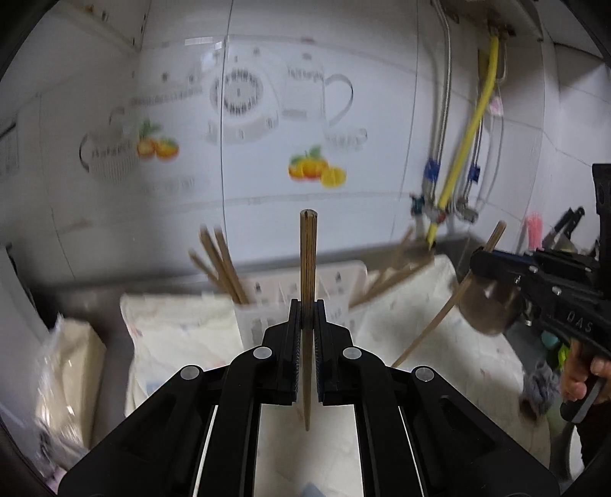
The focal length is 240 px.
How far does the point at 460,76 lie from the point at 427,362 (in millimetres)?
594

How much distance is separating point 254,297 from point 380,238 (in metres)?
0.286

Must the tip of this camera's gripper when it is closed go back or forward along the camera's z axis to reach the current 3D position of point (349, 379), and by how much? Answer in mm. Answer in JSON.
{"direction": "back", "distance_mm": 59}

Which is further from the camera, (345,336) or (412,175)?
(412,175)

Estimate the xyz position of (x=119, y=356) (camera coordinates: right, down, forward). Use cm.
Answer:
(-34.9, 20.2, 29.5)

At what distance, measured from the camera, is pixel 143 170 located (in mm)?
260

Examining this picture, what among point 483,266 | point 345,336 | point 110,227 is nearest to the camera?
point 345,336

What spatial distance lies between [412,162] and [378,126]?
0.110m

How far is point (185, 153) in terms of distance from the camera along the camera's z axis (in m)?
0.273

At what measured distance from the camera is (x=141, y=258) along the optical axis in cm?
31.8

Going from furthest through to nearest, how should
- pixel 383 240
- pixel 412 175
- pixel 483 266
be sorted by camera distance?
pixel 383 240 > pixel 412 175 > pixel 483 266

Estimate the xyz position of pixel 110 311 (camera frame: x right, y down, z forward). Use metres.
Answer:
(-0.360, 0.117, 0.303)

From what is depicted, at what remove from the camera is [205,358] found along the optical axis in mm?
329

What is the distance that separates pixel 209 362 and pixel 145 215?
251 mm

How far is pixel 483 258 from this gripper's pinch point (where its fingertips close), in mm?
127

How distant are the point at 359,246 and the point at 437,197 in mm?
225

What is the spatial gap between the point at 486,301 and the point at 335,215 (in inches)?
14.05

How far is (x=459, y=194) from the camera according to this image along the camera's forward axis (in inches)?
18.31

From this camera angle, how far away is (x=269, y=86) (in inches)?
10.45

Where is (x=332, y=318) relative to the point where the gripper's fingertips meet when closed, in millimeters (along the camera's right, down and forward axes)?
(34, 63, 181)

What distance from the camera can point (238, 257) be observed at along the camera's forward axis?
1.261 ft

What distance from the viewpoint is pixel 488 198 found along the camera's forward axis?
0.504 meters

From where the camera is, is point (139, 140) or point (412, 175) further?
point (412, 175)

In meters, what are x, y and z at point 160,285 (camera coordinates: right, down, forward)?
(-0.237, 0.063, 0.322)

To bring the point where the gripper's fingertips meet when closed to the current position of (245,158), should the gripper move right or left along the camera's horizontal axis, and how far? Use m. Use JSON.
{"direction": "left", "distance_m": 0.087}

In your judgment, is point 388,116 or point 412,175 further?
point 412,175

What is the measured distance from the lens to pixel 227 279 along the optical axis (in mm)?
230
